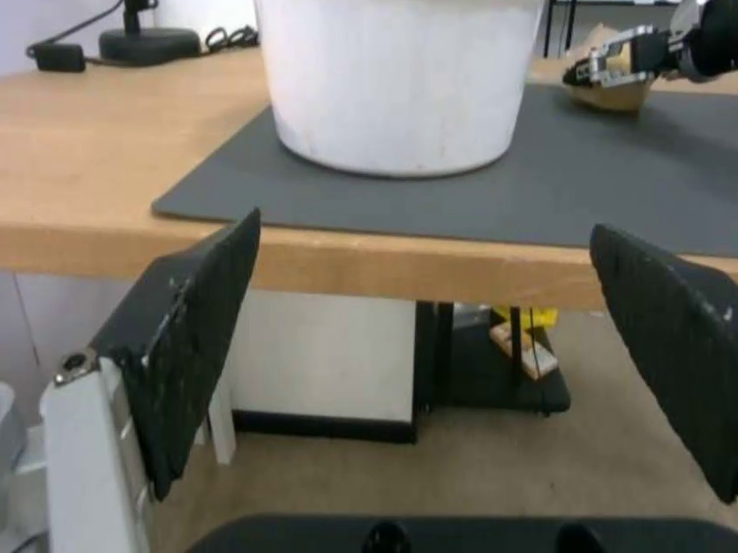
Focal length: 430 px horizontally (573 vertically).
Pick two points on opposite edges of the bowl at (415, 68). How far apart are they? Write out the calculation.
Actual size ≈ 18.8 cm
Opposite edges: (267, 75), (529, 64)
Size in pixels = √((529 − 267)² + (75 − 64)²) = 262 px
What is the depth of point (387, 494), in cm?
102.9
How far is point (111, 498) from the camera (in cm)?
5.9
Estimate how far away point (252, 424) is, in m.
1.16
